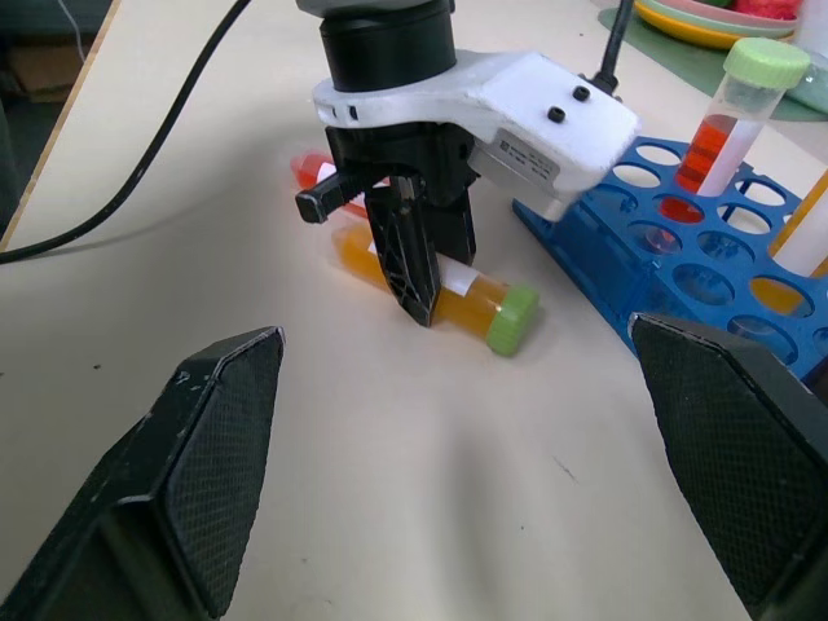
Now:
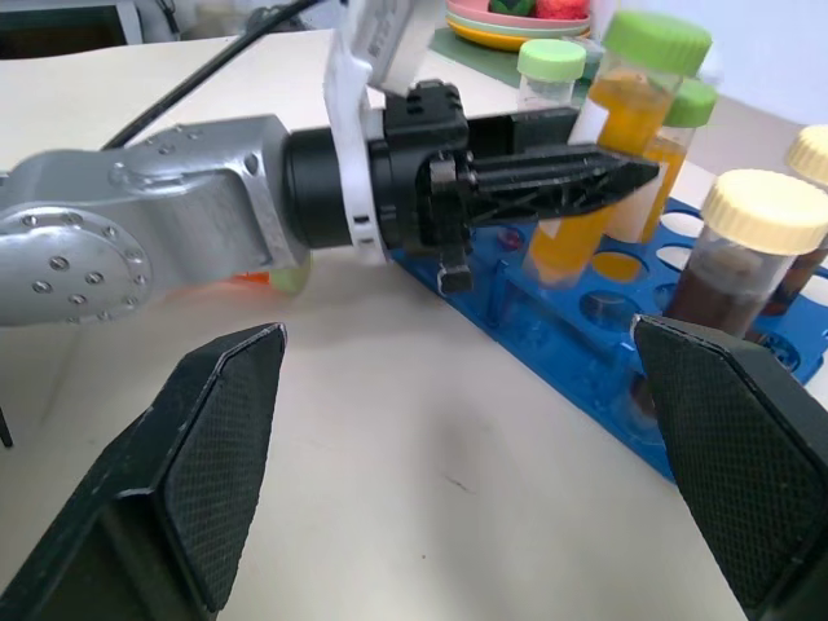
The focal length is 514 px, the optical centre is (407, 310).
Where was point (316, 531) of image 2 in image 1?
[422, 467]
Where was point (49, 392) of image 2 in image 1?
[211, 282]
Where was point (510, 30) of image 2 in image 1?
[703, 21]
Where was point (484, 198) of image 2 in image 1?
moved
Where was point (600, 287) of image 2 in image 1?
[757, 314]
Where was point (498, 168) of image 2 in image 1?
moved
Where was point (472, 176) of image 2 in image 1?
moved
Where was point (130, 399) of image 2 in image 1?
[276, 305]
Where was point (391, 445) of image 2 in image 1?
[503, 411]
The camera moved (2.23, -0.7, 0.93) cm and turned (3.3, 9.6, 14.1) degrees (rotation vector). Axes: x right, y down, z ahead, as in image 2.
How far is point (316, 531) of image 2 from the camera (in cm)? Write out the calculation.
In image 1: (422, 467)
Lens distortion: small
Corrected for the turn = (422, 467) rotated by (-3.3, -9.6, -14.1) degrees = (378, 502)
Disparity in x = 378 - 316 = 62 px
Pixels from centre = 378 - 407 = -29 px
Depth = (focal length * move right - pixels from centre * move ahead) / disparity = (514 * 2.23 - (-29) * 0.93) / 62 = (1146.22 - (-26.97)) / 62 = 1173.19 / 62 = 18.9 cm
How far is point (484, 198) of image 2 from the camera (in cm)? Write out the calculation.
In image 1: it moved, so can't triangulate
Depth: about 18.2 cm
